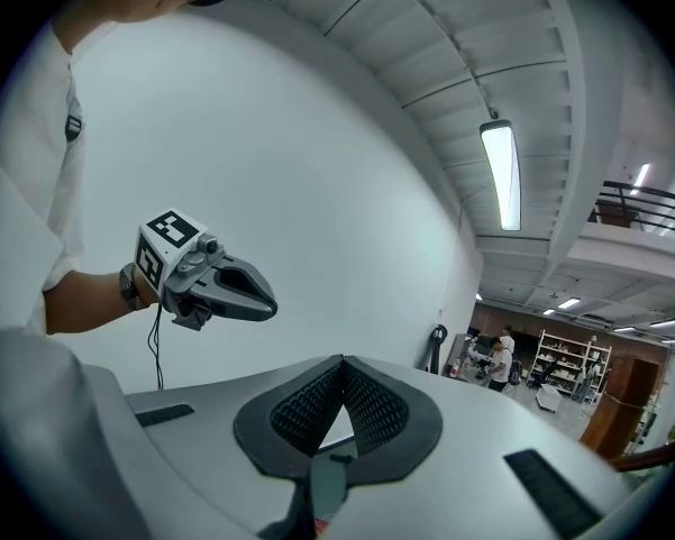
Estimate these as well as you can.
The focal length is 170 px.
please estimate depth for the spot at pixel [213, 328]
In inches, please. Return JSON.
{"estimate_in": 19.5}
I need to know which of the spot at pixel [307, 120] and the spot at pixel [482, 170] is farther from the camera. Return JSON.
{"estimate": "spot at pixel [482, 170]"}
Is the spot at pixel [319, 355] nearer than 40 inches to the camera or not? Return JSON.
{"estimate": true}
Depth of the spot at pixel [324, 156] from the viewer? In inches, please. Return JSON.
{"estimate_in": 25.2}
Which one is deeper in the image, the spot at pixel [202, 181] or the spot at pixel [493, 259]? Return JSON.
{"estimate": "spot at pixel [493, 259]"}
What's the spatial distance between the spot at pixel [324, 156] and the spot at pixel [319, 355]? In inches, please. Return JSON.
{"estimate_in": 35.3}
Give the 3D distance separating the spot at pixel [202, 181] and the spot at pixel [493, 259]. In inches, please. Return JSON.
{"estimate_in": 166.0}
